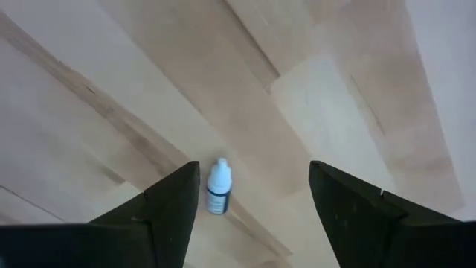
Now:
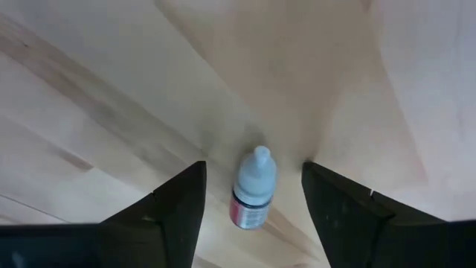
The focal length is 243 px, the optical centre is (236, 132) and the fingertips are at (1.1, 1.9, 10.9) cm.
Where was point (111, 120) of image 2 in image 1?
[144, 147]
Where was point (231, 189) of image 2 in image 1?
[206, 185]
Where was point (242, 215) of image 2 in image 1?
[211, 201]
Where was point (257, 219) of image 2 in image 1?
[221, 204]
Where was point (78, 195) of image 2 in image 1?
[107, 205]
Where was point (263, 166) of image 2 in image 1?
[224, 167]
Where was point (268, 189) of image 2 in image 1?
[227, 183]
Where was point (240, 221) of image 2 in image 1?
[210, 206]
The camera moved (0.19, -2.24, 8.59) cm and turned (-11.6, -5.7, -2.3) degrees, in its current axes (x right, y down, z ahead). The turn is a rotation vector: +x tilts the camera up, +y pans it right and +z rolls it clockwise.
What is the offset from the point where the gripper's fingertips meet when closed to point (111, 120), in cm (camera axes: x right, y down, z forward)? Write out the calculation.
In image 1: (144, 147)
Lens distortion: small
Without the rotation = (144, 147) rotated by (11.6, 5.7, 2.3) degrees = (171, 95)
Parallax in x = 171 − 111 = 60 px
Pixels from centre = 171 − 236 = -65 px
Depth = (focal length × move right − pixels from centre × move ahead) / parallax = (243 × 0.19 − (-65) × 8.59) / 60 = (46.17 − (-558.35)) / 60 = 604.52 / 60 = 10.1 cm
Right of the camera = (x − centre x) × depth / focal length = (111 − 236) × 10.1 / 243 = -5.2 cm
Down from the camera = (y − centre y) × depth / focal length = (120 − 132) × 10.1 / 243 = -0.5 cm
Offset = (right, down, depth) − fingertips = (-5.2, -0.5, 10.1) − (1.1, 1.9, 10.9) = (-6.3, -2.4, -0.8) cm
If I closed now, would that point be between the fingertips? no
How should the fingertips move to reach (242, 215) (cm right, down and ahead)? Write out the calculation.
In image 1: (211, 201)
Lens distortion: small
Without the rotation = (211, 201) rotated by (11.6, 5.7, 2.3) degrees = (234, 149)
Parallax in y = 149 − 215 = -66 px
Pixels from centre = 149 − 132 = 17 px
Depth = (focal length × move down − pixels from centre × move ahead) / parallax = (243 × (-2.24) − 17 × 8.59) / (-66) = (-544.32 − 146.03) / (-66) = -690.35 / (-66) = 10.5 cm
Right of the camera = (x − centre x) × depth / focal length = (242 − 236) × 10.5 / 243 = 0.3 cm
Down from the camera = (y − centre y) × depth / focal length = (215 − 132) × 10.5 / 243 = 3.6 cm
Offset = (right, down, depth) − fingertips = (0.3, 3.6, 10.5) − (1.1, 1.9, 10.9) = (-0.8, 1.7, -0.4) cm
If I closed now, would that point be between the fingertips? maybe
